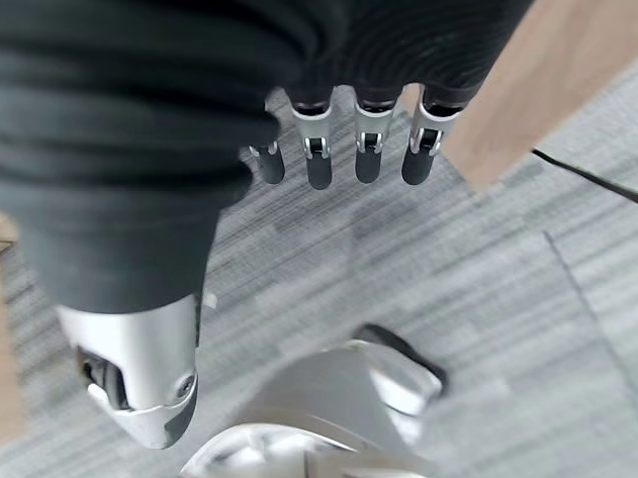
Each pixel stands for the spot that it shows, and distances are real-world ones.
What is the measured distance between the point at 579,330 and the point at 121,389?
0.68 metres

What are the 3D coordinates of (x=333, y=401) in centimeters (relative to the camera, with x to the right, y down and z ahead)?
(0.7, 8.3, 16.0)

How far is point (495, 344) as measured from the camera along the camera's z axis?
560mm

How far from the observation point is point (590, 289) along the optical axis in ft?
1.79

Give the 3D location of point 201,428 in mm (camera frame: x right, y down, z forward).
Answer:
(-241, 389, 629)

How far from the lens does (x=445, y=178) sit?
0.59 metres

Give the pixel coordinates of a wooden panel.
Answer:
(544, 88)

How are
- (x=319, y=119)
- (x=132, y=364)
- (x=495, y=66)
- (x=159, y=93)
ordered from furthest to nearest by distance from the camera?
(x=495, y=66)
(x=319, y=119)
(x=132, y=364)
(x=159, y=93)

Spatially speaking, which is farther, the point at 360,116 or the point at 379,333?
the point at 379,333

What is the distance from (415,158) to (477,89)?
0.203ft

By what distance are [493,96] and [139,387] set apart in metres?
0.42

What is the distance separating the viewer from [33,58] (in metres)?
0.04

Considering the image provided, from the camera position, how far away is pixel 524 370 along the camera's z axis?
55.2 cm

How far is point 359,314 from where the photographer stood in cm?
59.7

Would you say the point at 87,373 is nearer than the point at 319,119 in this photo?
Yes

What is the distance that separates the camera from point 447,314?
22.56 inches

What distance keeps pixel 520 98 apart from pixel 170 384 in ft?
1.27

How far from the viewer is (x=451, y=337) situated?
57.1 cm
